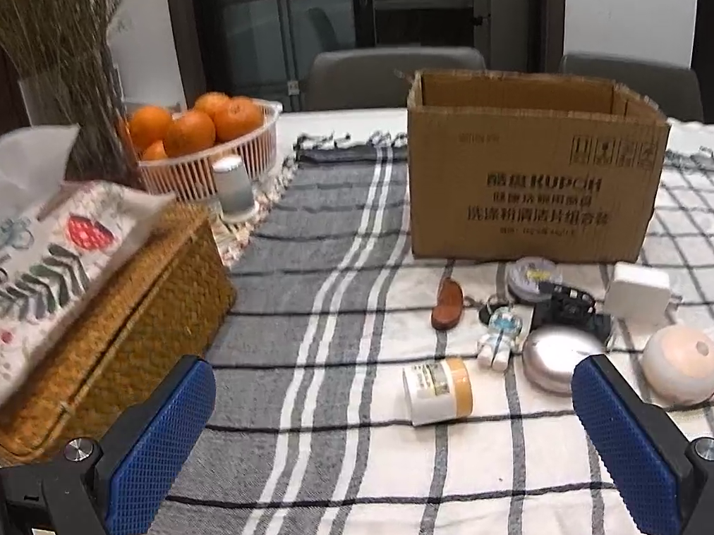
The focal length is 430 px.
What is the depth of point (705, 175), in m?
0.552
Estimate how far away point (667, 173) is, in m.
0.558
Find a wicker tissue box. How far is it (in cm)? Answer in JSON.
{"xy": [115, 312], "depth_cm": 23.8}
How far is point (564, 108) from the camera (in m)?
0.446
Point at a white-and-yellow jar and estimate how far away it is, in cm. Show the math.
Position in the image: (437, 390)
Edges: (406, 397), (471, 386)
Span in pixels = sqrt((471 - 406)^2 + (397 - 386)^2) = 66 px
Actual span: about 4.1 cm
Depth = focal length * actual span / span in pixels = 430 * 4.1 / 66 = 26.7 cm
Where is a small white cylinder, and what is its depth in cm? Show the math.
Position in the image: (233, 187)
Edges: (224, 156), (242, 222)
Span in pixels = sqrt((242 - 224)^2 + (222 - 156)^2) = 68 px
Actual span: about 8.2 cm
Depth = focal length * actual span / span in pixels = 430 * 8.2 / 68 = 51.9 cm
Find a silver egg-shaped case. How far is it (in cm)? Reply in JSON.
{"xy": [557, 359], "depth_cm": 27.6}
